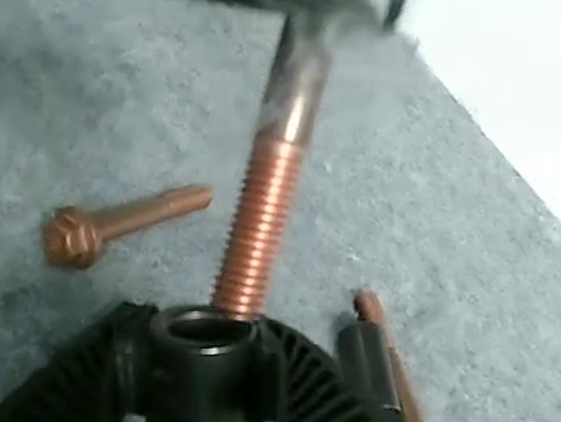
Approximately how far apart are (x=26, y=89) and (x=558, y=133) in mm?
328

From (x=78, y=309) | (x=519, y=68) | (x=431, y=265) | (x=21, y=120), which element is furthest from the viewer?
(x=519, y=68)

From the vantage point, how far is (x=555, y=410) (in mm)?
318

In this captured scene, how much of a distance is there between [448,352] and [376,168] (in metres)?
0.10

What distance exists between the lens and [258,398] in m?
0.12

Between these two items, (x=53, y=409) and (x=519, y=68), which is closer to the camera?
(x=53, y=409)

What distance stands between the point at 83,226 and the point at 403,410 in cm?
13.0

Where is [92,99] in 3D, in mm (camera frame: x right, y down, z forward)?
(-73, -43, 257)

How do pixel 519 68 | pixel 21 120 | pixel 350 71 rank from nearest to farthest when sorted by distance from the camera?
1. pixel 21 120
2. pixel 350 71
3. pixel 519 68

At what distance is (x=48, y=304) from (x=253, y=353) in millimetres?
102

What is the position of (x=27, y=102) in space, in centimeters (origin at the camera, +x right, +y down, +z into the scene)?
(-9.1, -3.9, 23.7)

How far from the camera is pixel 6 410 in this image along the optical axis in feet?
0.30

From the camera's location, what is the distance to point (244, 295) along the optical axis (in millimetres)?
115

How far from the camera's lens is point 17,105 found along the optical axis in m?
0.23

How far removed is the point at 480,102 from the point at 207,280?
28.6 centimetres

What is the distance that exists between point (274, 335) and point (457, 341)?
20.2 centimetres

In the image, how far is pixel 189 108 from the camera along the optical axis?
289 mm

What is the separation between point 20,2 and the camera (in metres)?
0.27

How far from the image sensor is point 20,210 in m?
0.21

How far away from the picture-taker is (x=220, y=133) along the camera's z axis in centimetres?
29.2

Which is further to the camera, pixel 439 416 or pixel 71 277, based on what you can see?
pixel 439 416

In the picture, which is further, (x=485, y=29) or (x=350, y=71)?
(x=485, y=29)

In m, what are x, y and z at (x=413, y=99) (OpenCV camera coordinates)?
(0.082, -0.069, 0.424)
